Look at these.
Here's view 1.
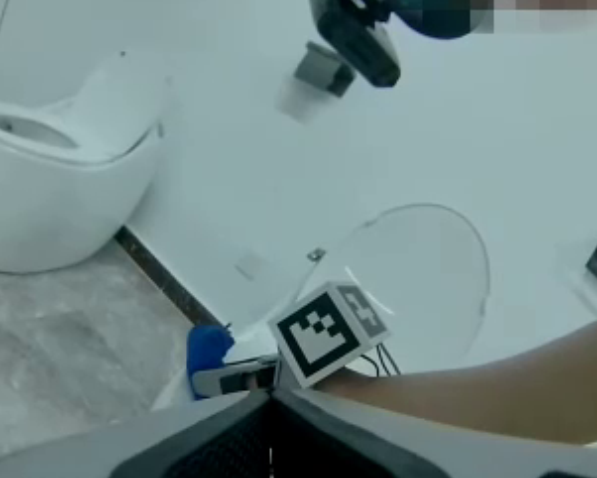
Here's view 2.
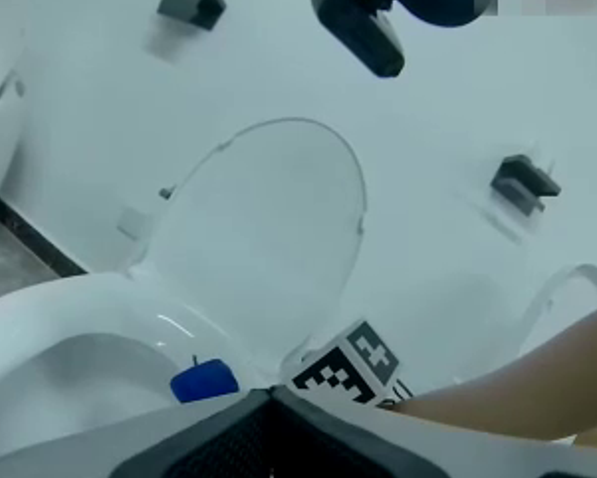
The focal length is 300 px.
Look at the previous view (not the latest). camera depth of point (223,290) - 108.0 centimetres.
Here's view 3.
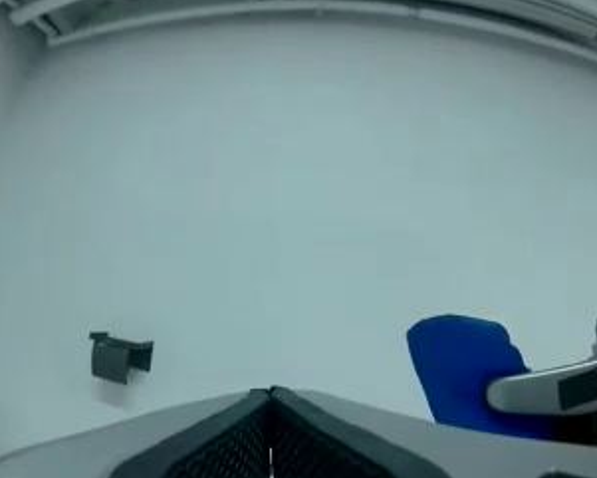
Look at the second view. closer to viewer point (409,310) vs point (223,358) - Point (223,358).
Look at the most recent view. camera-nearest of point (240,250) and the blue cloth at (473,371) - The blue cloth at (473,371).
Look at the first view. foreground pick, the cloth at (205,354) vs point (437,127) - The cloth at (205,354).
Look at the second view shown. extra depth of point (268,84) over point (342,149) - 27.3 centimetres.
